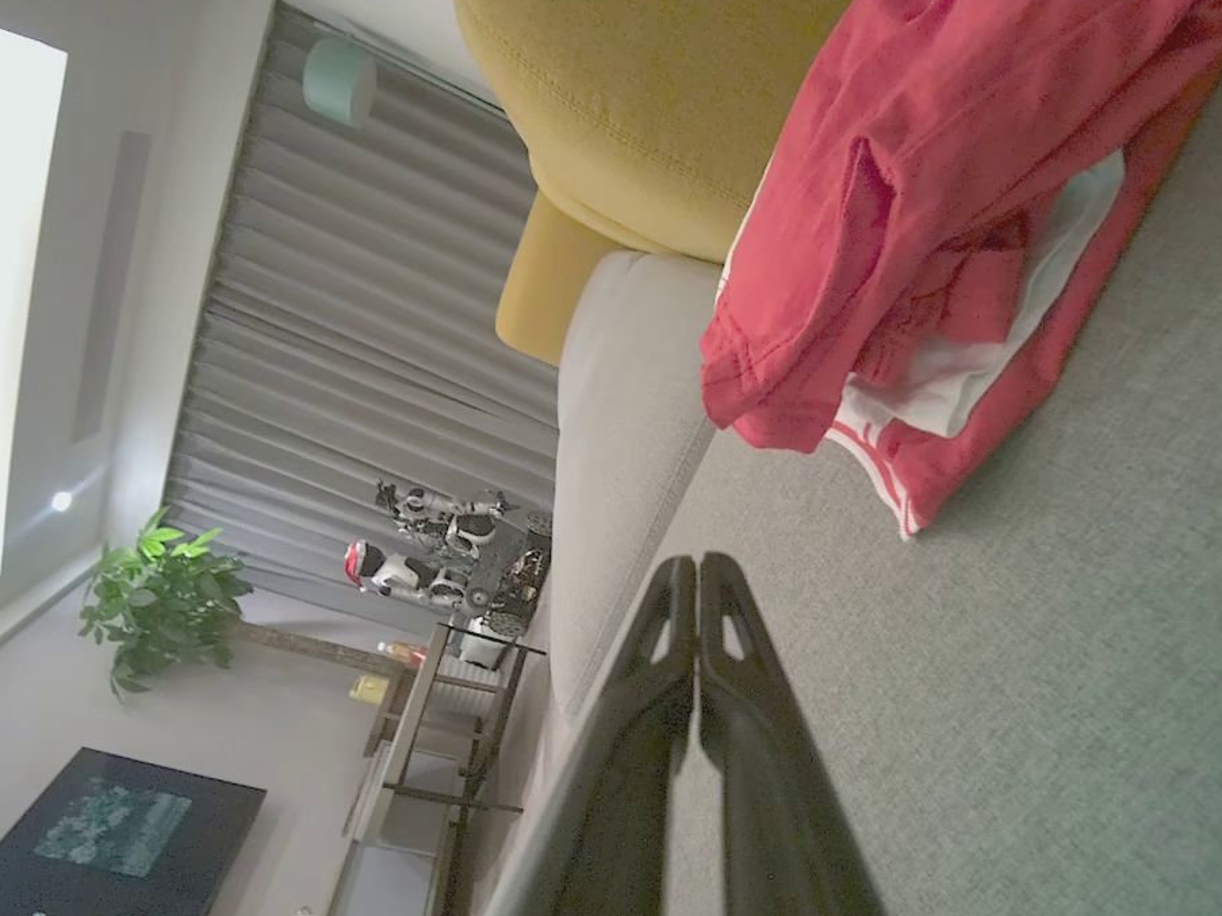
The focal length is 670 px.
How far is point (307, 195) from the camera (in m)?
3.28
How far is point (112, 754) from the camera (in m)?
2.60
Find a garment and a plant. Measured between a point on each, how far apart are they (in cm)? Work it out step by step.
Garment: pixel (981, 85), depth ~ 14.6 cm
Plant: pixel (164, 593), depth ~ 309.5 cm
Gap in the image plane ~ 258.3 cm
Depth gap = 309.5 - 14.6 = 294.9 cm
Distance = sqrt(gap in the image plane**2 + depth gap**2) = sqrt(258.3**2 + 294.9**2) = 392.0 cm
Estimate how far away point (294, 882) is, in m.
2.54
